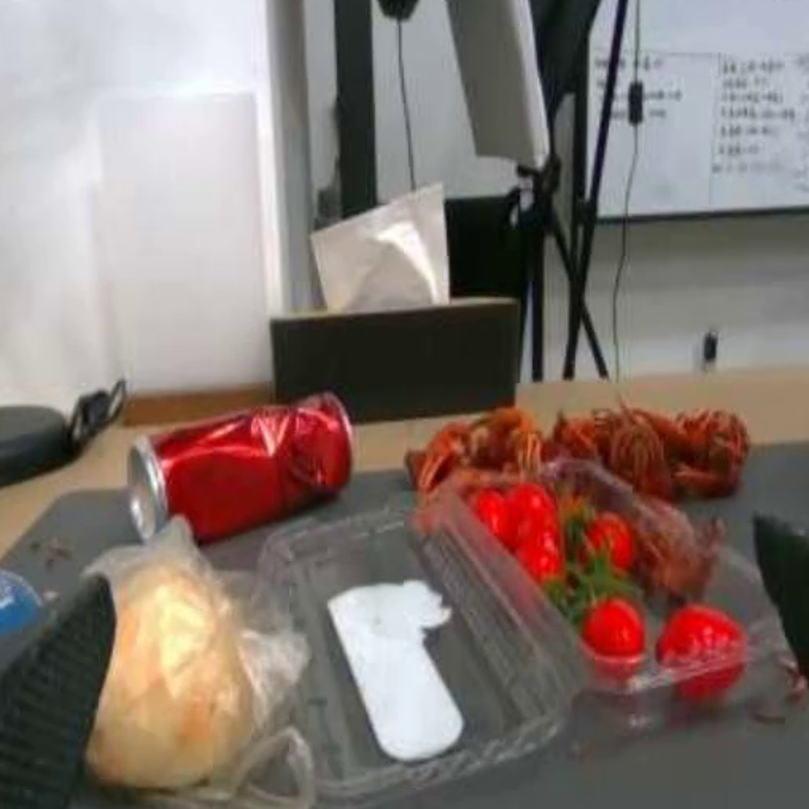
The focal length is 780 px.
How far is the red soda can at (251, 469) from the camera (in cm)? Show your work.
Actual size ~ 13.5 cm
Edge pixels: (159, 495), (352, 442)
Size in the image = sqrt((352 - 159)**2 + (495 - 442)**2) = 200 px
Depth = focal length * actual size / size in the image = 780 * 13.5 / 200 = 52.6 cm
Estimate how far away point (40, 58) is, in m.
0.744
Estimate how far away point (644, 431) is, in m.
0.535
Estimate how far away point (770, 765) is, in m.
0.277
